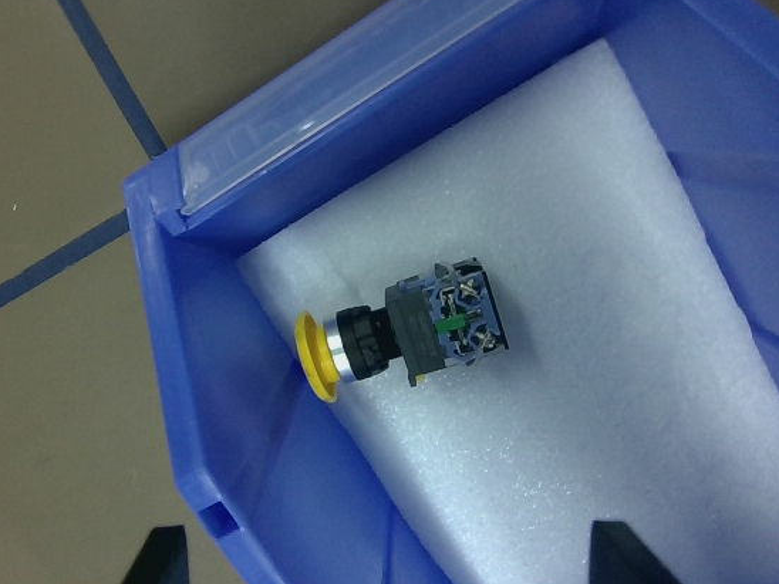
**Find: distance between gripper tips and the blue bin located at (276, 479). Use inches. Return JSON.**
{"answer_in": 2.8}

